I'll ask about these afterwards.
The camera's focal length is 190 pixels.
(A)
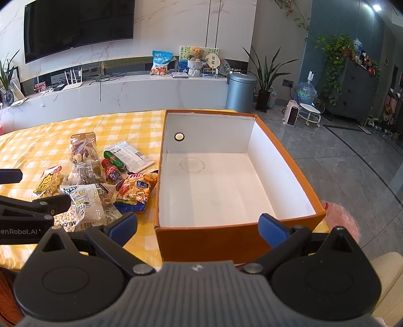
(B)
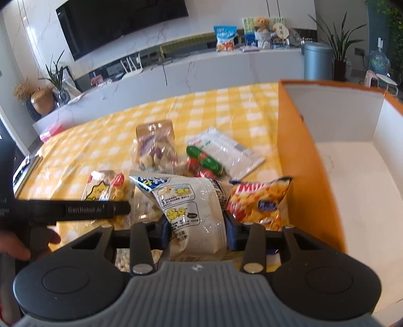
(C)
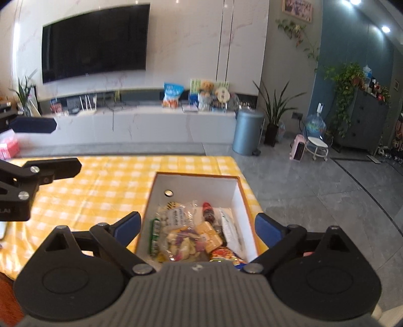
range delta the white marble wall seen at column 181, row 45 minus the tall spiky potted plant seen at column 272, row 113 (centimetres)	-39
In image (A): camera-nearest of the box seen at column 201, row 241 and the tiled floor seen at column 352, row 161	box
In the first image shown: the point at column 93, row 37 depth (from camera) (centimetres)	120
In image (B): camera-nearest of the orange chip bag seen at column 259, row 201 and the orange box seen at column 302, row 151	orange box
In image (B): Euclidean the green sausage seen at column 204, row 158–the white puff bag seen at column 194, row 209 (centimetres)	17
